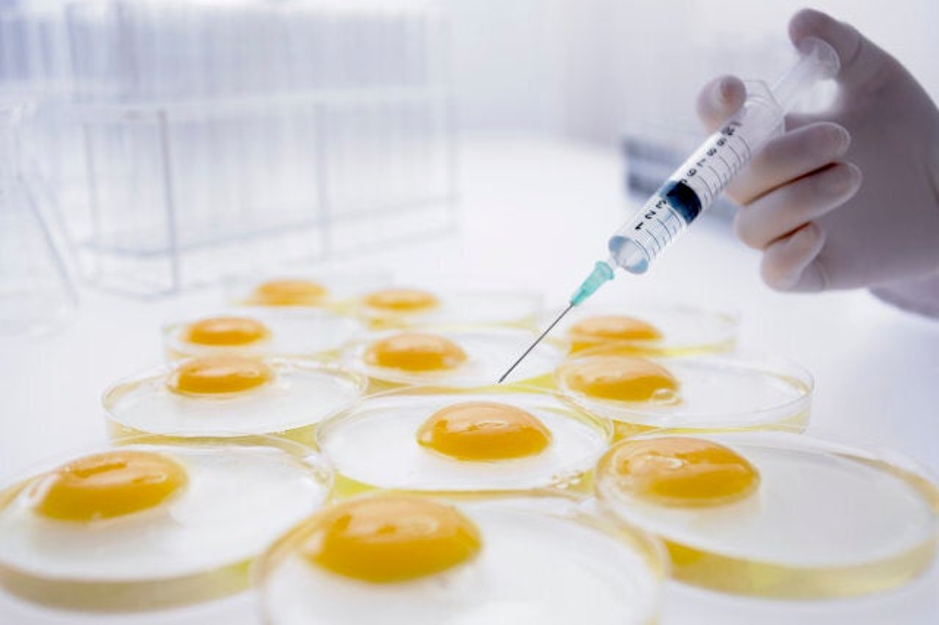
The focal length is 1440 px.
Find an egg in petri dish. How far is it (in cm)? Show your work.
Location: (464, 443)
Opposite edges: (317, 443), (608, 440)
Size in the image = sqrt((608 - 317)**2 + (443 - 440)**2) = 291 px
Actual size ~ 8.6 cm
Distance from the camera = focal length * actual size / size in the image = 1440 * 8.6 / 291 = 42.6 cm
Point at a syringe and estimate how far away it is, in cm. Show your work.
Location: (704, 175)
Opposite edges: (502, 380), (828, 46)
Size in the image = sqrt((828 - 502)**2 + (380 - 46)**2) = 467 px
Actual size ~ 15.6 cm
Distance from the camera = focal length * actual size / size in the image = 1440 * 15.6 / 467 = 48.1 cm
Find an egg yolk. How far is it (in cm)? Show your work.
Location: (391, 539)
Opposite edges: (305, 540), (479, 536)
Size in the image = sqrt((479 - 305)**2 + (540 - 536)**2) = 174 px
Actual size ~ 4.3 cm
Distance from the camera = focal length * actual size / size in the image = 1440 * 4.3 / 174 = 35.6 cm
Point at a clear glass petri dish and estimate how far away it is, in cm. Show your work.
Location: (793, 520)
Opposite edges: (602, 505), (936, 525)
Size in the image = sqrt((936 - 602)**2 + (525 - 505)**2) = 335 px
Actual size ~ 8.8 cm
Distance from the camera = focal length * actual size / size in the image = 1440 * 8.8 / 335 = 37.8 cm
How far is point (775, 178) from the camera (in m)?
0.493
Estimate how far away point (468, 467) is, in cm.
41.4
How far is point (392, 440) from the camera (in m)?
0.435
